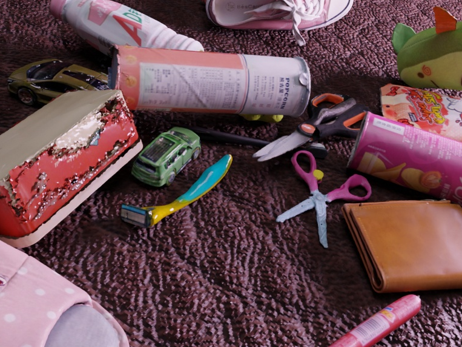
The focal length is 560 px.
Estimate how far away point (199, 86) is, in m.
0.577
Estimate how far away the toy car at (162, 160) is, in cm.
58.3
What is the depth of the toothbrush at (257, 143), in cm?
64.2
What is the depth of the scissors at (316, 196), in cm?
59.1
